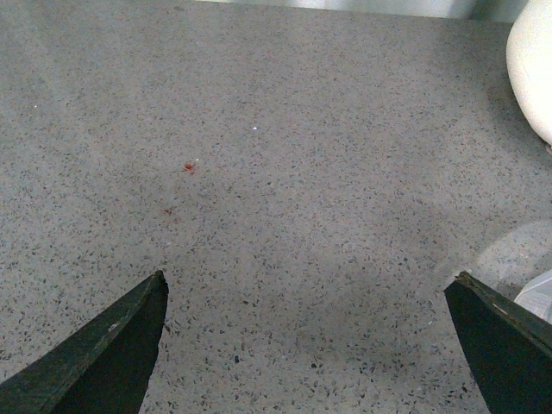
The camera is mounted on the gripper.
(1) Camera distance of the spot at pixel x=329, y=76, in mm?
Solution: It's about 361 millimetres away.
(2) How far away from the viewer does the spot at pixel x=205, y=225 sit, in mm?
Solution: The spot at pixel x=205, y=225 sits about 247 millimetres away.
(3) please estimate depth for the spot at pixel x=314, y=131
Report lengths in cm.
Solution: Roughly 30.8 centimetres from the viewpoint.
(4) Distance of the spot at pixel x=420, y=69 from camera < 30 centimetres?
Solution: No.
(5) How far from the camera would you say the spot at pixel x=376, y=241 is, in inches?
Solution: Maybe 9.4 inches.
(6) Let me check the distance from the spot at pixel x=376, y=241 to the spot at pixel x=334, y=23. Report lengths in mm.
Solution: Close to 321 millimetres.
